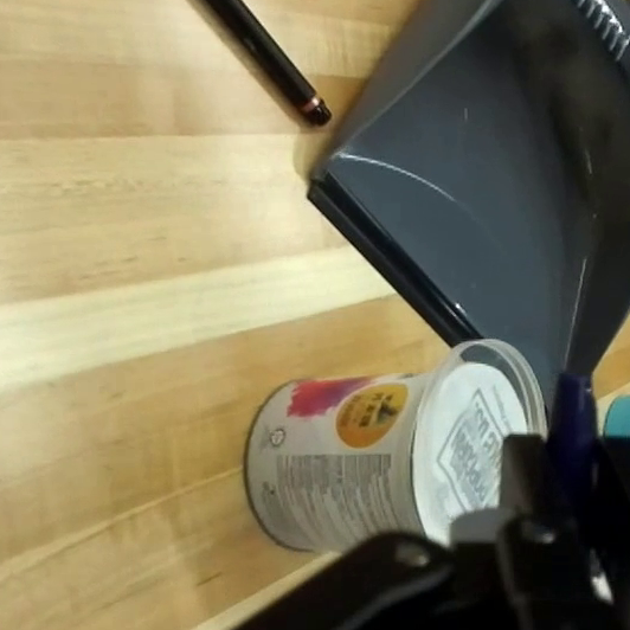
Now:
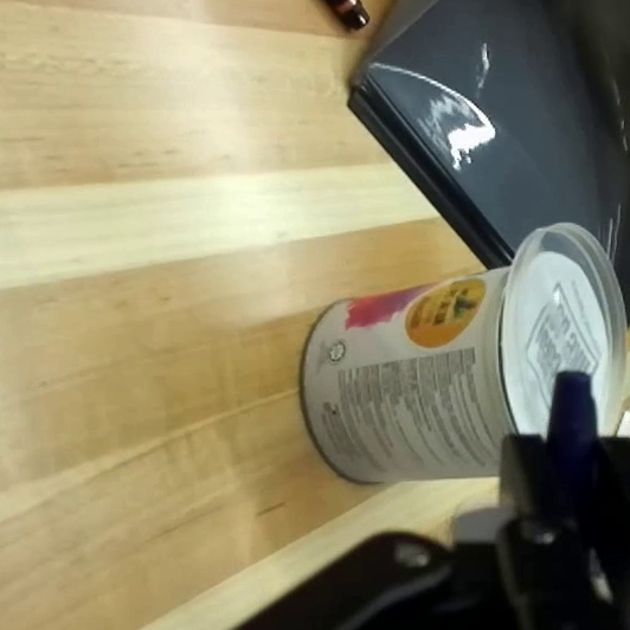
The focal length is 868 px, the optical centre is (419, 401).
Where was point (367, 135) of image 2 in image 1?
[326, 223]
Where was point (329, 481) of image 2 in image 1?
[267, 550]
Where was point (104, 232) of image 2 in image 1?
[61, 340]
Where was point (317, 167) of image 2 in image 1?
[273, 259]
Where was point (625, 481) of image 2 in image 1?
on the gripper
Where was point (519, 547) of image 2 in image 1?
on the gripper
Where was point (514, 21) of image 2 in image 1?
[483, 100]
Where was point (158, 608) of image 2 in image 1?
out of view
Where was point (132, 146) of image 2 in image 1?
[91, 258]
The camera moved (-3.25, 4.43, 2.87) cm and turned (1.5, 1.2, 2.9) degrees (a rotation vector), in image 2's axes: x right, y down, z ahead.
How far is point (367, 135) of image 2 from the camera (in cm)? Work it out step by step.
In image 1: (326, 223)
Lens distortion: small
Without the rotation = (326, 223) rotated by (-1.5, -1.2, -2.9) degrees = (300, 251)
Disparity in y = 251 - 135 = 116 px
Pixels from centre = 251 - 401 = -150 px
Depth = (focal length * move down - pixels from centre * move ahead) / disparity = (868 * 4.43 - (-150) * 2.87) / 116 = (3845.24 - (-430.5)) / 116 = 4275.74 / 116 = 36.9 cm
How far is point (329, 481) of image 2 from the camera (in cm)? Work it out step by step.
In image 1: (267, 550)
Lens distortion: small
Without the rotation = (267, 550) rotated by (-1.5, -1.2, -2.9) degrees = (256, 582)
Disparity in y = 582 - 481 = 101 px
Pixels from centre = 582 - 401 = 181 px
Depth = (focal length * move down - pixels from centre * move ahead) / disparity = (868 * 4.43 - 181 * 2.87) / 101 = (3845.24 - 519.47) / 101 = 3325.77 / 101 = 32.9 cm
